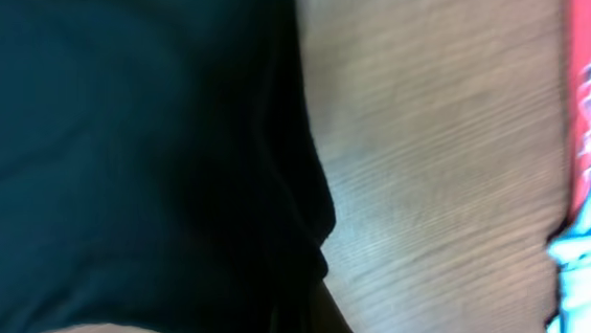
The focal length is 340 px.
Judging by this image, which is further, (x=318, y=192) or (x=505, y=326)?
(x=505, y=326)

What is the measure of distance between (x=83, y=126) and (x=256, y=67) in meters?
0.101

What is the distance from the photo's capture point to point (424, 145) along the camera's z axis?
0.216m

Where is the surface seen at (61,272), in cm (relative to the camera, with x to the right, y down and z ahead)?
(-15.4, 7.0, 22.0)

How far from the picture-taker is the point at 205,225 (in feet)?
0.717

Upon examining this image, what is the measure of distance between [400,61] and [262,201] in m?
0.118

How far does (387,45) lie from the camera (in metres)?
0.189

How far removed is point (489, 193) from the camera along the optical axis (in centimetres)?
23.7

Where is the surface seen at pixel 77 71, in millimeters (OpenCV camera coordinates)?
(-113, -49, 171)

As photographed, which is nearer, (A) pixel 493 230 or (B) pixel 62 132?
(B) pixel 62 132

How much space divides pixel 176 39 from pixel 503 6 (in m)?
0.180

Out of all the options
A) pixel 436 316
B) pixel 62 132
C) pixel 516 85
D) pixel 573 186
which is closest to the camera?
pixel 62 132

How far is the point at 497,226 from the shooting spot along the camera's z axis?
25.0 centimetres

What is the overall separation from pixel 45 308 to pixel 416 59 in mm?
288

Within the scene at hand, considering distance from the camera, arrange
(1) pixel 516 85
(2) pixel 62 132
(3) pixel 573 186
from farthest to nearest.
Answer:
1. (3) pixel 573 186
2. (1) pixel 516 85
3. (2) pixel 62 132

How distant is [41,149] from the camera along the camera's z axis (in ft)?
0.611

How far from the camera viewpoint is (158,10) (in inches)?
6.60

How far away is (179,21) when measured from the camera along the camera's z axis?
6.72 inches

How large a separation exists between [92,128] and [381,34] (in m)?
0.168

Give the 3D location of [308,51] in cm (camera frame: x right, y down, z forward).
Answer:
(0.7, -6.3, 18.5)

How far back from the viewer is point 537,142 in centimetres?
22.5

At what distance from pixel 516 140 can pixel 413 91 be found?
8.2 cm
